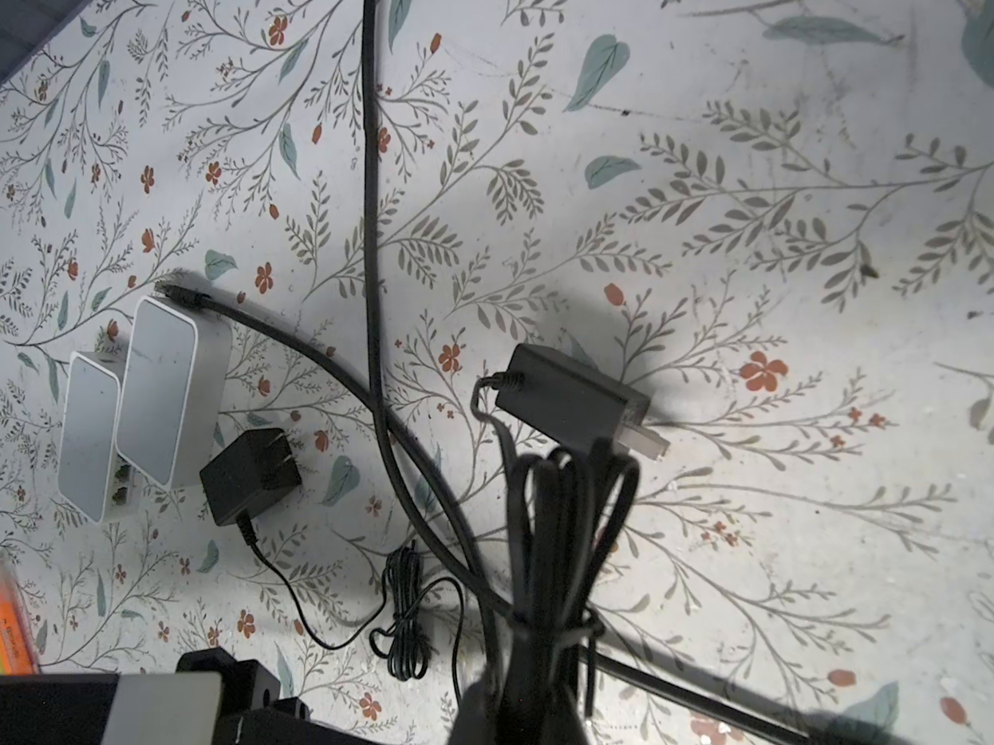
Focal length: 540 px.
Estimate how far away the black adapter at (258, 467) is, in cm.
30.0
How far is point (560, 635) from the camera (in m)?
0.08
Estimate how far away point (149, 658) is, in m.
0.39
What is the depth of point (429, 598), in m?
0.27
